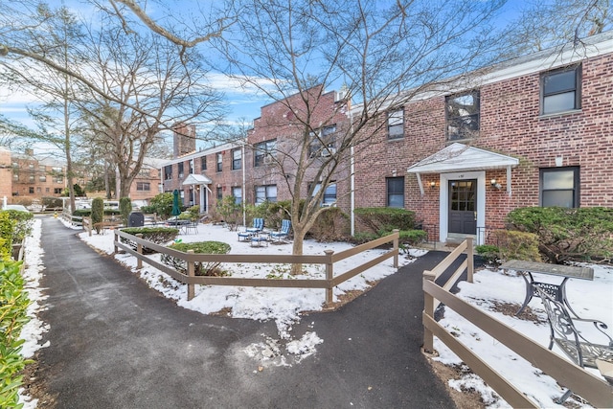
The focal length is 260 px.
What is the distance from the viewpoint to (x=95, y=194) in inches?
1634

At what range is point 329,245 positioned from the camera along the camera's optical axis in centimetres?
1041

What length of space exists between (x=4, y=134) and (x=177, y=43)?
1051 cm

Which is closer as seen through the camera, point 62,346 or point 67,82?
point 62,346

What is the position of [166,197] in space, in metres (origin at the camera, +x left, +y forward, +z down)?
(10.87, 19.77, -0.52)

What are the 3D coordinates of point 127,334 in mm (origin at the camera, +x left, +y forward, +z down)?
(2680, 3828, 1954)

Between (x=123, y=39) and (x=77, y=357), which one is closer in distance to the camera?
(x=77, y=357)

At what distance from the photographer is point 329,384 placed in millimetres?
2732

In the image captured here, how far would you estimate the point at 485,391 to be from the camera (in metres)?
2.59

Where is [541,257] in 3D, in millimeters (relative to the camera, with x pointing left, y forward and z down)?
(-6347, 6887, 1422)

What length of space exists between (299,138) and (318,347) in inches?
229

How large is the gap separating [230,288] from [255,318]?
4.48ft

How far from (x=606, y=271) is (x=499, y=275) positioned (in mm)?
2767

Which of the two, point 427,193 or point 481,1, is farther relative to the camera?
point 427,193

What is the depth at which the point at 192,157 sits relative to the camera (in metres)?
22.1

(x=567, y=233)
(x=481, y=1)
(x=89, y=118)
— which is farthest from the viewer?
(x=89, y=118)

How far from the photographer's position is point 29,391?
2682 millimetres

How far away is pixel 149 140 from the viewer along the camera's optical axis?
1470cm

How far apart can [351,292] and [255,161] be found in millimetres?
13028

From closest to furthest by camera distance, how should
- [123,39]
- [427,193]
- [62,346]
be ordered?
[62,346] → [123,39] → [427,193]

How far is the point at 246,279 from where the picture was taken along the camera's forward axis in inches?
184

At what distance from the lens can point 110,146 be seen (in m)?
18.4

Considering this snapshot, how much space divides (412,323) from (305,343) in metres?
1.80
